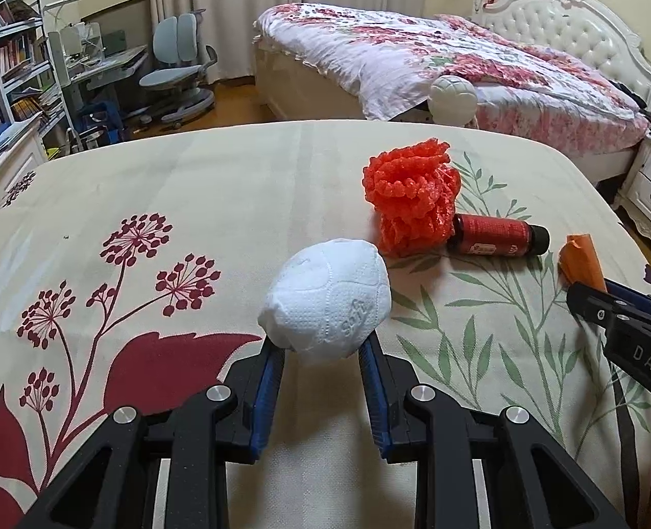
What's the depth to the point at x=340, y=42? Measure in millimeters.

745 millimeters.

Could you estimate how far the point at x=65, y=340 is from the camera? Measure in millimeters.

133 millimeters.

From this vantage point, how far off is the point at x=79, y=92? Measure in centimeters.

122.0 centimeters.

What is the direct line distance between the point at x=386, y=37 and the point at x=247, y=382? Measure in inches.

37.7 inches.

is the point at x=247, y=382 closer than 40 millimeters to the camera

No.

